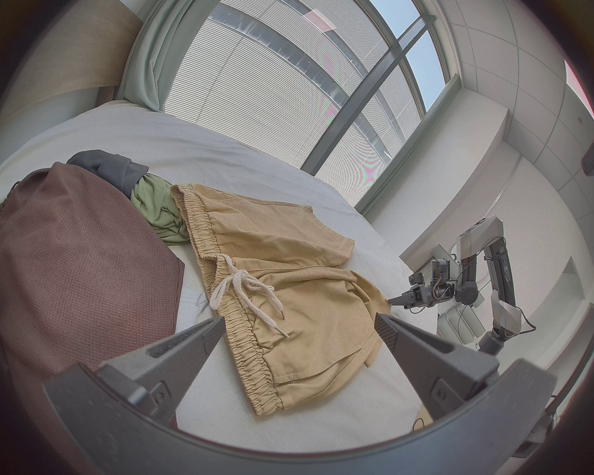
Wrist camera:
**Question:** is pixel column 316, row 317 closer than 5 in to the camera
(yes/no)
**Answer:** No

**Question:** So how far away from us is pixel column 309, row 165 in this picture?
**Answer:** ~1447 mm

